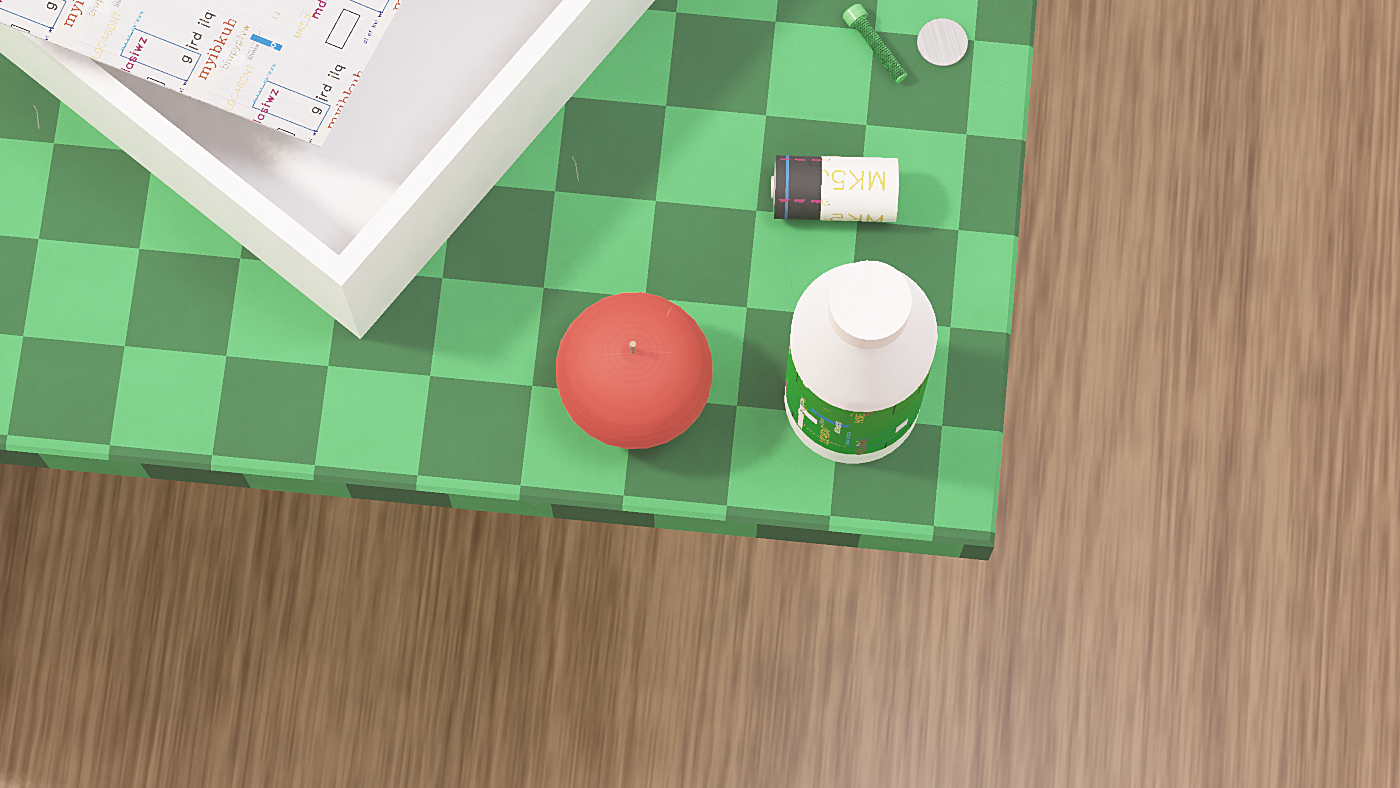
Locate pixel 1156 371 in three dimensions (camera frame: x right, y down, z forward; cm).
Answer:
(29.7, -1.5, 214.2)

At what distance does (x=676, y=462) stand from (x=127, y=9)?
281mm

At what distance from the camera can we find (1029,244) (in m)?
2.164

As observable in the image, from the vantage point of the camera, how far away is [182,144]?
4.199 ft

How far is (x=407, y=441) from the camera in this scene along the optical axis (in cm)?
132.7

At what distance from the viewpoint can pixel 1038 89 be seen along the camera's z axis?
2.192 metres

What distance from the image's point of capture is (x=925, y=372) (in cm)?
123.7

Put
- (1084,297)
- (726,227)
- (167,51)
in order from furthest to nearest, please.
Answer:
(1084,297) > (726,227) > (167,51)

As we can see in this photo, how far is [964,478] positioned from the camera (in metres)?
1.323

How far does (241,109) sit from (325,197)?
0.073 metres

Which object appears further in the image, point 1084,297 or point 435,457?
point 1084,297

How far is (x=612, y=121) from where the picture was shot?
4.469ft

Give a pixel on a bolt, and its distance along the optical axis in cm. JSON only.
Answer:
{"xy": [873, 40], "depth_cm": 136.4}

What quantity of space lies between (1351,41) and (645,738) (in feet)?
2.178

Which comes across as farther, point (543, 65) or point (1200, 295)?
point (1200, 295)

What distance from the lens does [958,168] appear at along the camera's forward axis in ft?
4.452

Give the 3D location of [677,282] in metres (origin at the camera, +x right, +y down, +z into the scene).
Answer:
(-0.009, -0.046, 1.344)

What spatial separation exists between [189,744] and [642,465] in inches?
32.80

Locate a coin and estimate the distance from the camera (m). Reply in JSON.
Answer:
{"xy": [942, 42], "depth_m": 1.369}
